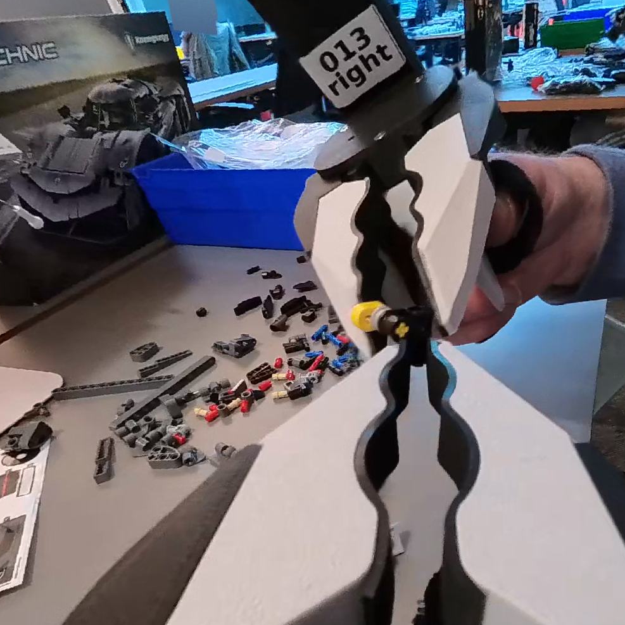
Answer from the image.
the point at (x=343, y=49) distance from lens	10 inches
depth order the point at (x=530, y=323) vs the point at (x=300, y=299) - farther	the point at (x=300, y=299)
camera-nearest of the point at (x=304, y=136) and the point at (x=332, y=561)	the point at (x=332, y=561)
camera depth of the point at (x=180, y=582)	3 inches
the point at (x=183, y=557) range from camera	3 inches
